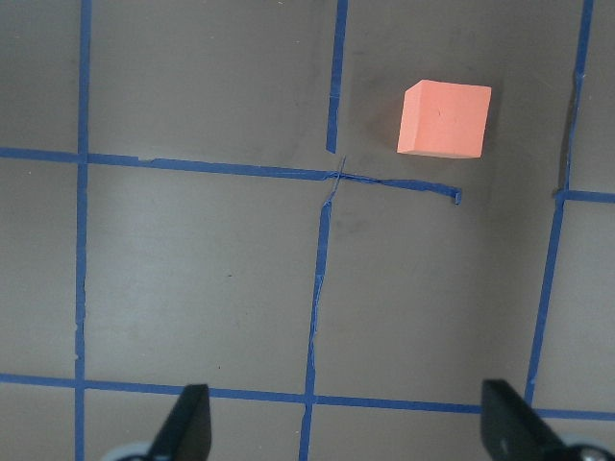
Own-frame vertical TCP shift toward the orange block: up
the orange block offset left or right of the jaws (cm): right: 10.2
